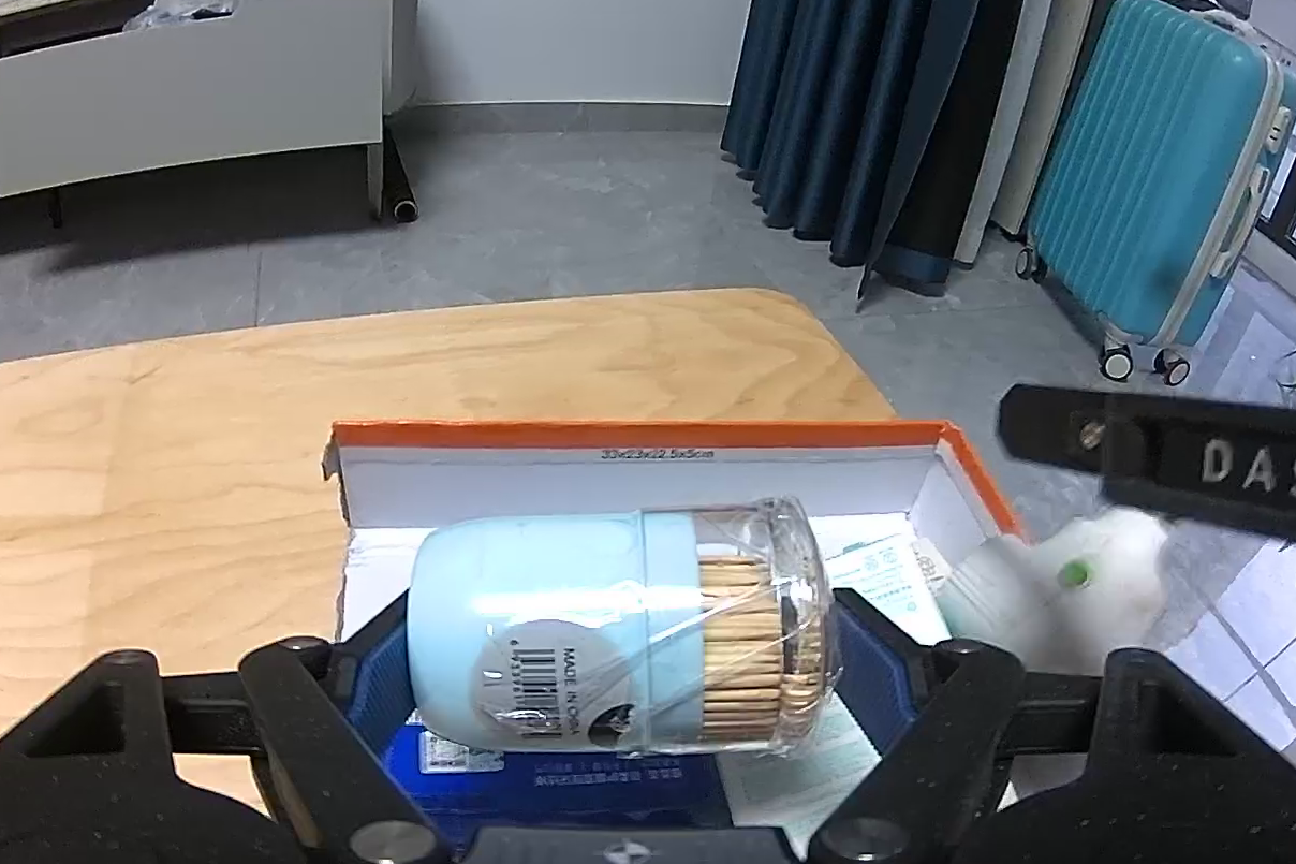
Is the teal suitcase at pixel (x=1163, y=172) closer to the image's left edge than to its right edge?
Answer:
no
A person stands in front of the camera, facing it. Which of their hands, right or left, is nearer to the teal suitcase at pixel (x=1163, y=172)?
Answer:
left
